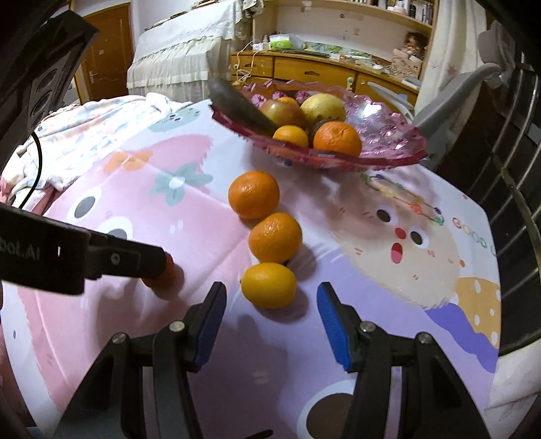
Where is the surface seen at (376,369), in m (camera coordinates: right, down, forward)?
(0.035, 0.046, 0.051)

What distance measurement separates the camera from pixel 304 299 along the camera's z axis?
5.80 inches

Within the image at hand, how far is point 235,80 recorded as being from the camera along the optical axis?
111.4 centimetres

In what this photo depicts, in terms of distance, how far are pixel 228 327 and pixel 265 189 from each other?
0.363ft

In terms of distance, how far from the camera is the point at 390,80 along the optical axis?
68.5 cm

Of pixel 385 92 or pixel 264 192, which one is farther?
pixel 385 92

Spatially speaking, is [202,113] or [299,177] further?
[202,113]

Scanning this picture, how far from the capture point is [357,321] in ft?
0.258

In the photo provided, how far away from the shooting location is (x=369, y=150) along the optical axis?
0.255 metres

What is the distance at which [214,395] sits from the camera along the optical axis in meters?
0.101

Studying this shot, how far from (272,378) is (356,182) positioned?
0.224 metres

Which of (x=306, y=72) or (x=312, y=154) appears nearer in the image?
(x=312, y=154)

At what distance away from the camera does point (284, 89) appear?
0.982ft

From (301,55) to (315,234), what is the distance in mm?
1181

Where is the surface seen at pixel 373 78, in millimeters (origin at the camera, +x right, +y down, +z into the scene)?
(509, -767, 723)

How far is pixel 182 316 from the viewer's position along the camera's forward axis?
0.135 metres

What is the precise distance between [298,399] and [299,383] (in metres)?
0.012

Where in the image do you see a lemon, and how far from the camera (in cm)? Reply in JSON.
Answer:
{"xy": [269, 285], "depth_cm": 12.5}
